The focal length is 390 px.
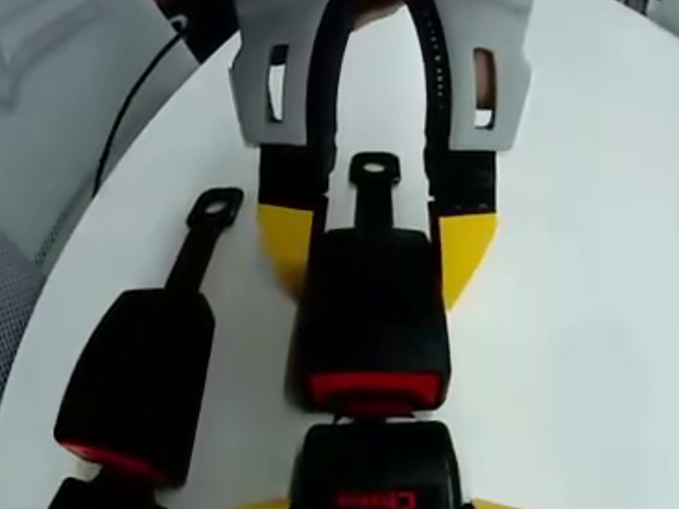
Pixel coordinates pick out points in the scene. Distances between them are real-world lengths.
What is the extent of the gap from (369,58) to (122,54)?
0.819ft

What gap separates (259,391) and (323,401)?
1.28 inches

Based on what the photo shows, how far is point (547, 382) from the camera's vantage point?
0.464 feet

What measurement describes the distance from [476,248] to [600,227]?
11.7 centimetres

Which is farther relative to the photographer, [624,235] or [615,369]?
[624,235]

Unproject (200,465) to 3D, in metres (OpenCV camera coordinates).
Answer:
(-0.056, 0.079, 0.129)

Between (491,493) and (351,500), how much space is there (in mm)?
59

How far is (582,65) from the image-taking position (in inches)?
15.08

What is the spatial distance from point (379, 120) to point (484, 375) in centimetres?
19.6

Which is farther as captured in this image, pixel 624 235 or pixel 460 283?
pixel 624 235

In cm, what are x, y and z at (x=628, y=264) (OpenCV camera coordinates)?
(16.3, 0.0, 17.9)

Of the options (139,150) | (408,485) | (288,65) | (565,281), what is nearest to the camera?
(408,485)

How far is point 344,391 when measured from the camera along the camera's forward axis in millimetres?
127

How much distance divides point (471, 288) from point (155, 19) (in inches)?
16.32

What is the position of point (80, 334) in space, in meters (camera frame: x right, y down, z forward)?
(-0.138, 0.036, 0.171)

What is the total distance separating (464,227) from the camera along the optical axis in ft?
0.463

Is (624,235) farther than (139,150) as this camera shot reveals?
No

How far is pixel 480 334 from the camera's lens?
15.8 centimetres

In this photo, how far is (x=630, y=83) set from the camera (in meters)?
0.366

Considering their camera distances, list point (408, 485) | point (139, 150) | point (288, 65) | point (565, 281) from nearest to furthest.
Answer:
1. point (408, 485)
2. point (288, 65)
3. point (565, 281)
4. point (139, 150)

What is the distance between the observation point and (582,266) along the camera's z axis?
18.0 centimetres

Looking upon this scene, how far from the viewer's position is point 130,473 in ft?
0.347

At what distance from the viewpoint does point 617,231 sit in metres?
0.196
